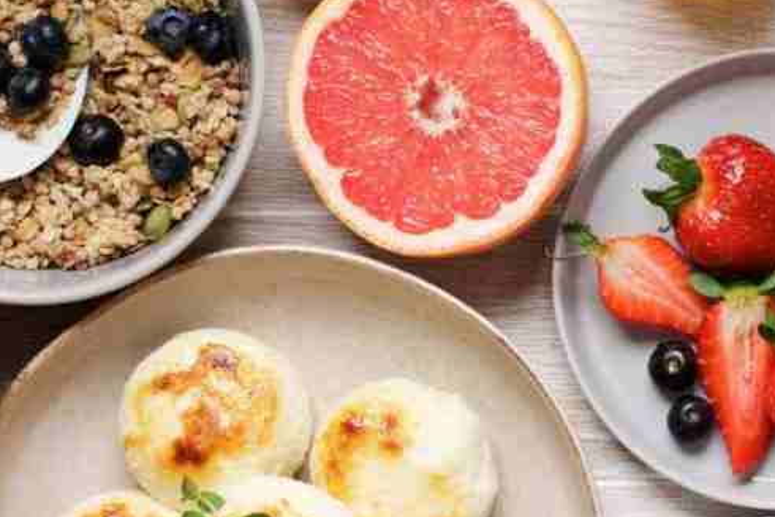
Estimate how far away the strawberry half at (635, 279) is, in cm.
79.5
